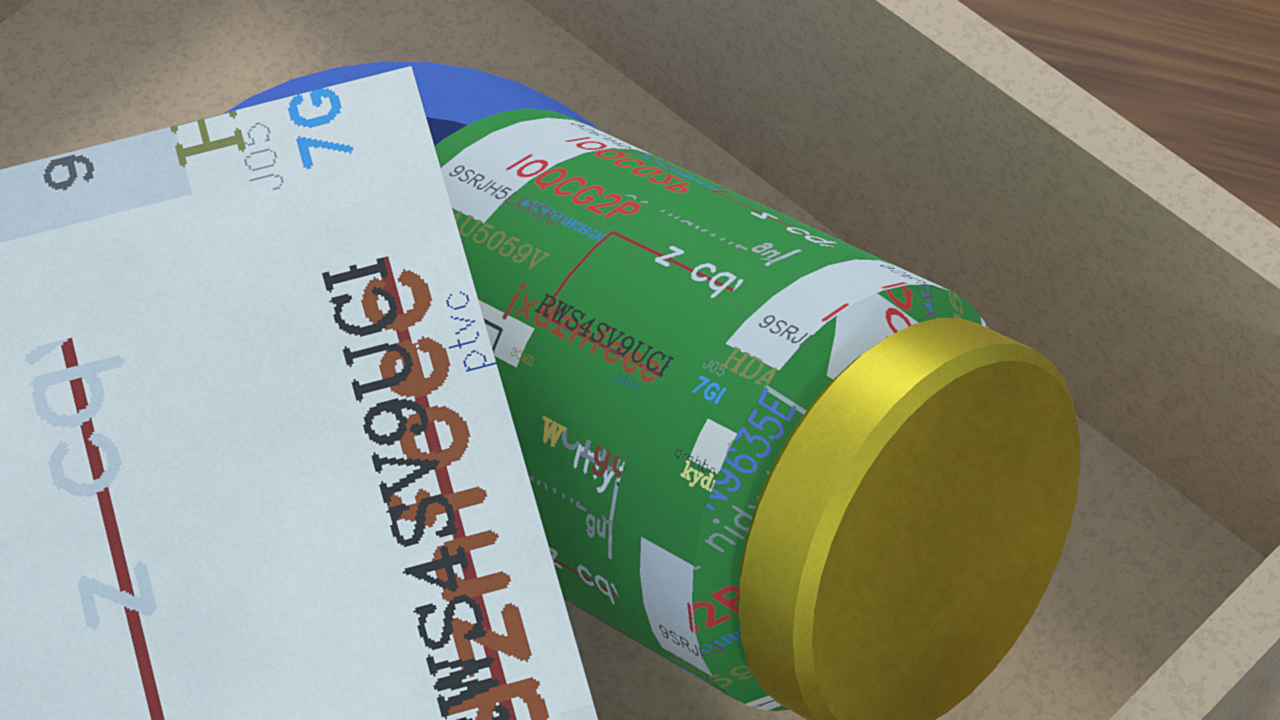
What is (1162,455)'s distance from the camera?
622 millimetres

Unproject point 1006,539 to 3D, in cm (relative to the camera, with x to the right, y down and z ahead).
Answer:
(5.7, 2.8, 51.9)

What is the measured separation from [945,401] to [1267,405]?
0.382 feet

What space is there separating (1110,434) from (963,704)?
0.065 metres

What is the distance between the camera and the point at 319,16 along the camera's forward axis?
68.3cm

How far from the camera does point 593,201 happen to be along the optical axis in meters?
0.531

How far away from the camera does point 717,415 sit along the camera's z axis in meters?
0.495

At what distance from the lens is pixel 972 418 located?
1.637 ft

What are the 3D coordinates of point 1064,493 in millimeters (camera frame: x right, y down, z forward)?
(67, 21, 526)

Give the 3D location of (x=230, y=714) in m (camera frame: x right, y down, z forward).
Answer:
(-0.060, 0.052, 0.487)

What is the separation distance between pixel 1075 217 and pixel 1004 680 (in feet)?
0.278

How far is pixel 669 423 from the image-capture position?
499mm

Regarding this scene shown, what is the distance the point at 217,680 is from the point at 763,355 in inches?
3.70

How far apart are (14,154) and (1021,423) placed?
24.2 centimetres

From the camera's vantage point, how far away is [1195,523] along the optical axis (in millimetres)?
623

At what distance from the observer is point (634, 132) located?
67.0 cm

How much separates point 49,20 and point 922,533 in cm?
26.1

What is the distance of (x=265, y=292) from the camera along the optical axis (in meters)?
0.508
